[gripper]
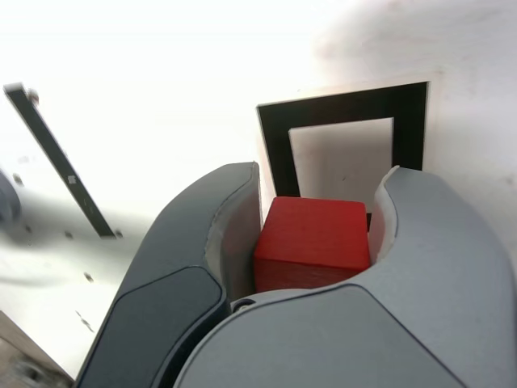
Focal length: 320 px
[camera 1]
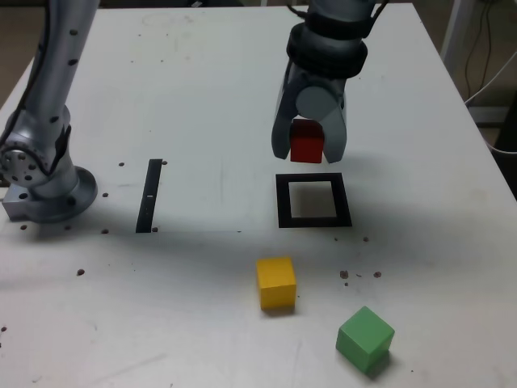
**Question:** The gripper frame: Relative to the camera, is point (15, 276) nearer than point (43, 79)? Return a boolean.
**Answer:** False

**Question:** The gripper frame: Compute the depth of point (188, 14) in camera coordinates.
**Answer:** 18 centimeters.

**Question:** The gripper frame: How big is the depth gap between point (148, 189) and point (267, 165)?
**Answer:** 4 centimeters.

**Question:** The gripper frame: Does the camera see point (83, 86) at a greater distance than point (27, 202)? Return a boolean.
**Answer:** False

